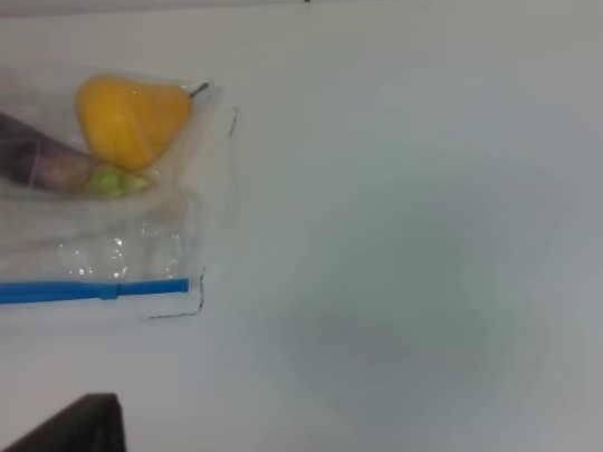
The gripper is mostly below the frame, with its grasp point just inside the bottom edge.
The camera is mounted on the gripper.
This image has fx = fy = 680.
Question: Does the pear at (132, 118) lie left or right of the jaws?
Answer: Should be left.

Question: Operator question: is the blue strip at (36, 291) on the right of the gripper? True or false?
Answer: False

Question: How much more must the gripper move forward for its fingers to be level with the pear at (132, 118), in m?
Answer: 0.408 m.

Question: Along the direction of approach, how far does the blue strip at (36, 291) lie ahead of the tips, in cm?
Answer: I'd say 33.0 cm.

